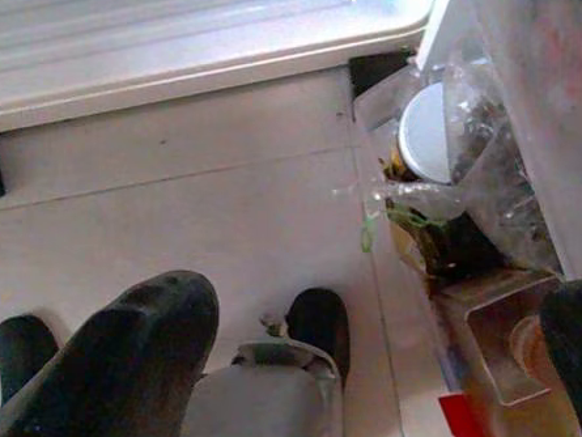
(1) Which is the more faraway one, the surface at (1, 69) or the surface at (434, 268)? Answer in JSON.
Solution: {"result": "surface at (1, 69)"}
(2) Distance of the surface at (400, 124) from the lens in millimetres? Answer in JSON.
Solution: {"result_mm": 407}
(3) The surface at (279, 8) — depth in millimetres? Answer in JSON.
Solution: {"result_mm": 555}
